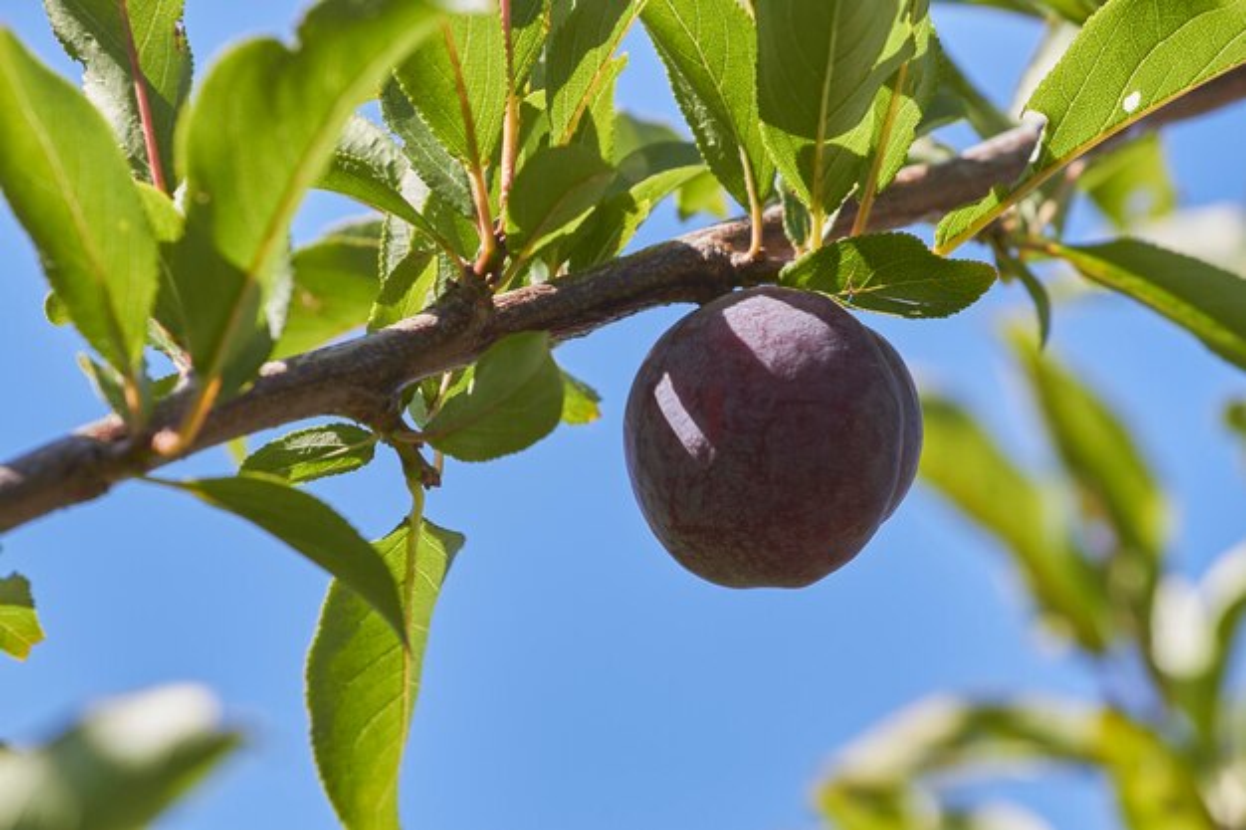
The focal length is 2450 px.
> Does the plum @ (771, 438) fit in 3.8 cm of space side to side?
no
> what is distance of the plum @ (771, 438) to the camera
Around 40.0 cm.
